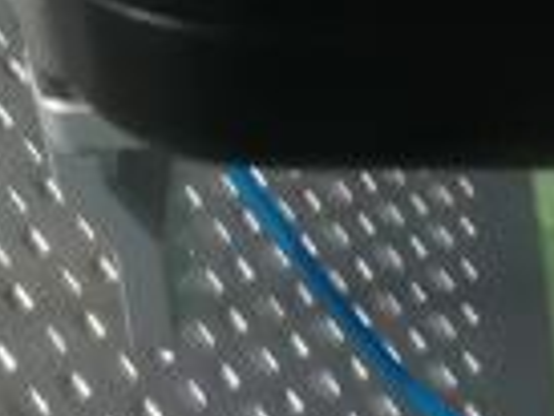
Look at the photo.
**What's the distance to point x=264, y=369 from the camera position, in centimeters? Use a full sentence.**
The estimated depth of point x=264, y=369 from the camera is 34.9 cm.

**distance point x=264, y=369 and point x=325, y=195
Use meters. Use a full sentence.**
Point x=325, y=195 lies at a distance from point x=264, y=369 of about 0.076 m.

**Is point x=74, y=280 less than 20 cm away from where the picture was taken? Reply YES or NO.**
NO.

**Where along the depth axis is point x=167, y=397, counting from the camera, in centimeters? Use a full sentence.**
The range from the camera to point x=167, y=397 is 32.4 cm.

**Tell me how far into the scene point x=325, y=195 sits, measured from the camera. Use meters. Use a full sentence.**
In camera coordinates, point x=325, y=195 has a depth of 0.403 m.

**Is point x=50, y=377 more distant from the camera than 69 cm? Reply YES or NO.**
NO.

